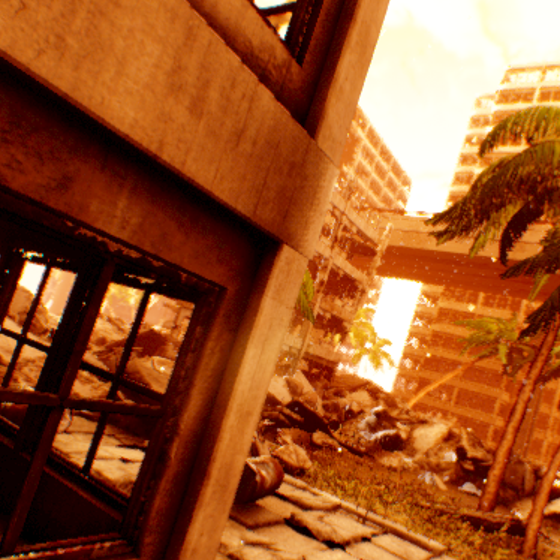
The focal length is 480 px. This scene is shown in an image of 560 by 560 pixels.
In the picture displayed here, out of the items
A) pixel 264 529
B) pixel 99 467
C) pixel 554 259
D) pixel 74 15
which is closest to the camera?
pixel 74 15

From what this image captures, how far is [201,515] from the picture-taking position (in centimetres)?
276

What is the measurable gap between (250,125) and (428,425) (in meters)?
21.3

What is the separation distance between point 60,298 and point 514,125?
78673 millimetres

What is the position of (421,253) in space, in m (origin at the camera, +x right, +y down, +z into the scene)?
(13.37, -2.29, 43.94)

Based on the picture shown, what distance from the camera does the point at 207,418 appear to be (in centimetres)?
287

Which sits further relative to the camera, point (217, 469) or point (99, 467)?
point (99, 467)

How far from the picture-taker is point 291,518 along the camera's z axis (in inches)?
249

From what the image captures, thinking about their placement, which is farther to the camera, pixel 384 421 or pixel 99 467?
pixel 384 421

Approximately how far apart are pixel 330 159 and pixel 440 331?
187ft

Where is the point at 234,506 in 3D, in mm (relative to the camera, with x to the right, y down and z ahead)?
(-590, 3043, 6217)

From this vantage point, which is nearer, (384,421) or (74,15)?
(74,15)

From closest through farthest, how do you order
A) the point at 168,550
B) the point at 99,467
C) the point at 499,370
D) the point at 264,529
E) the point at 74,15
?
1. the point at 74,15
2. the point at 168,550
3. the point at 264,529
4. the point at 99,467
5. the point at 499,370

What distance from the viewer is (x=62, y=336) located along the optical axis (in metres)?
4.05

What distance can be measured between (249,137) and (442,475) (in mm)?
17915

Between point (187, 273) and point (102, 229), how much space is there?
0.53 m

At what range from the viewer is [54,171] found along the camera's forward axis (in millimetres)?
2079

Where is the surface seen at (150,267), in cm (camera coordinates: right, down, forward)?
(-63, -5, 253)

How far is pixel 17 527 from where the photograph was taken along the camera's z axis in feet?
7.17

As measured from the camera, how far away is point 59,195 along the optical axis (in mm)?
2101

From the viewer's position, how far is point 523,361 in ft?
101

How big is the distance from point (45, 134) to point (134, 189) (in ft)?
1.35

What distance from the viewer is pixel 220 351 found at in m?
2.89
